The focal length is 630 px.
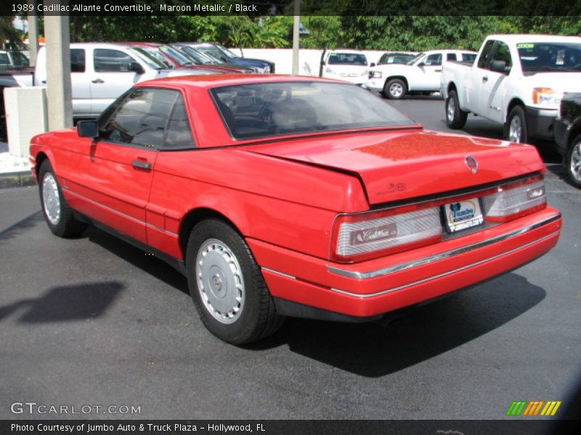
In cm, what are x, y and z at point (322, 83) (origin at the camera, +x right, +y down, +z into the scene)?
(24, -102, 478)

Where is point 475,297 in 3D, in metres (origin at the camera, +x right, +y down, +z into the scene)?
(1.33, 0.58, 4.50)

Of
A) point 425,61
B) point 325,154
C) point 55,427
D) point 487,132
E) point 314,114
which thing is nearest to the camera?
point 55,427

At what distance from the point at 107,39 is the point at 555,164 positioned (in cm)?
2506

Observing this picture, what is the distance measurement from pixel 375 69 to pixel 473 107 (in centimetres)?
1099

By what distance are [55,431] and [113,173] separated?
219 centimetres

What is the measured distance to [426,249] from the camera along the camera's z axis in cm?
319

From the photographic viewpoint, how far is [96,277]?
195 inches

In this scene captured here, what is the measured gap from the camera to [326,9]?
36.4 metres

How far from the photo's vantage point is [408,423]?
296 centimetres

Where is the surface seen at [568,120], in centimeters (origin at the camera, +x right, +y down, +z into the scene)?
(357, -125, 805)

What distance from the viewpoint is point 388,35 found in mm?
36031

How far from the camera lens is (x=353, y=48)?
3712cm

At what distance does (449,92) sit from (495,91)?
3192 millimetres

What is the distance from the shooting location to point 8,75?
12.4 m

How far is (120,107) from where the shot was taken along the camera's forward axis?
4957 millimetres

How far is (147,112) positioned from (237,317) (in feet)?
6.04

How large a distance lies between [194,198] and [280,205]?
78 centimetres

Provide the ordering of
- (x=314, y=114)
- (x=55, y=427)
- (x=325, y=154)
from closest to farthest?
(x=55, y=427) < (x=325, y=154) < (x=314, y=114)

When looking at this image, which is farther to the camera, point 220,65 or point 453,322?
point 220,65

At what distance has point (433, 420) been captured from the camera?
2988 millimetres

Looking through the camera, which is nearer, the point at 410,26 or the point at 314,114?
the point at 314,114
